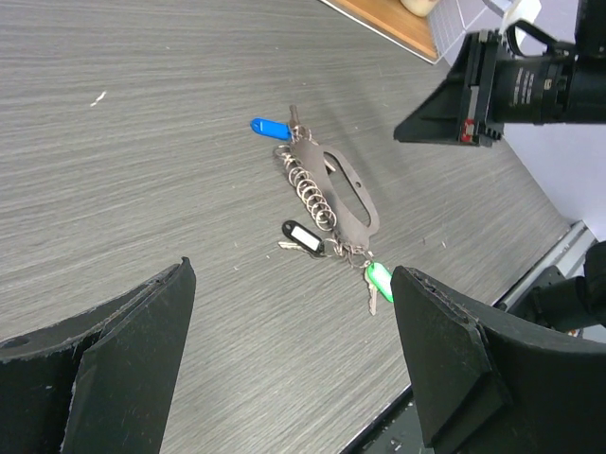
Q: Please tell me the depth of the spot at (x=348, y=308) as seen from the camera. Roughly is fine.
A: 37 cm
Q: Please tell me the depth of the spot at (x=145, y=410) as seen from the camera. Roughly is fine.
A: 10 cm
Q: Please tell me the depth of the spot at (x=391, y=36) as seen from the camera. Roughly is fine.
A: 67 cm
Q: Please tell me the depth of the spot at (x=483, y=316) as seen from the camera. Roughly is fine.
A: 9 cm
